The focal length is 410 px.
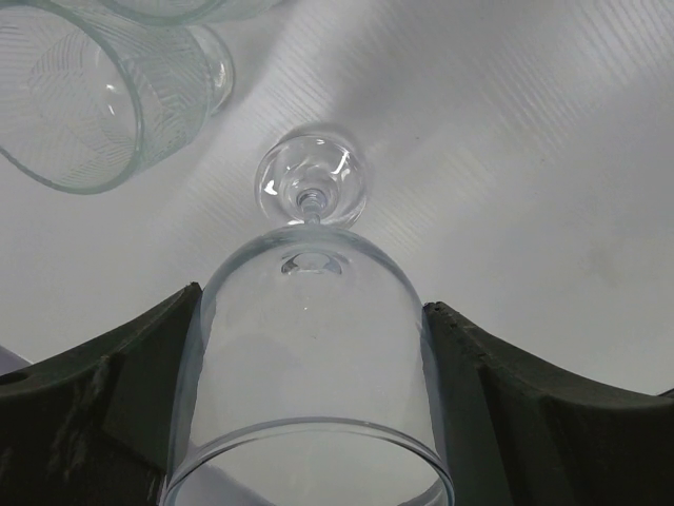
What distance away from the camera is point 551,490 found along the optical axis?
6.6 centimetres

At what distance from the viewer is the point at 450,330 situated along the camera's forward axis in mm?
113

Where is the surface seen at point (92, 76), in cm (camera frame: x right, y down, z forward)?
(-12.1, -8.9, 19.9)

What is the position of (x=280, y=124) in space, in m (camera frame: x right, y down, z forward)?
(-0.036, -0.082, 0.254)

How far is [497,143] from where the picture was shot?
244mm

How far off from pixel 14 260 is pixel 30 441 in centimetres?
36.4

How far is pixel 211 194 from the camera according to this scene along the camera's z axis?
0.284m

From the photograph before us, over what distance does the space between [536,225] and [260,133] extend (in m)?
0.187

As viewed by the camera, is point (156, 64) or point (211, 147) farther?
point (211, 147)

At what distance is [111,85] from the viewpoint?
0.210m

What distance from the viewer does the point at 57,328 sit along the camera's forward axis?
0.372 metres

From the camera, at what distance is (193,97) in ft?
0.609

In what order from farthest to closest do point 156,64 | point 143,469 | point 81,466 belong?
point 156,64 > point 143,469 > point 81,466

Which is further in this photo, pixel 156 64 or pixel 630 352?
pixel 630 352

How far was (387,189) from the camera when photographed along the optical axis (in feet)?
0.876

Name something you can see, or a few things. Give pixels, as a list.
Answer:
- clear wine glass [311, 359]

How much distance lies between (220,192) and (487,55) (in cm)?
18.4

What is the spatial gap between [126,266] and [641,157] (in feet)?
1.189
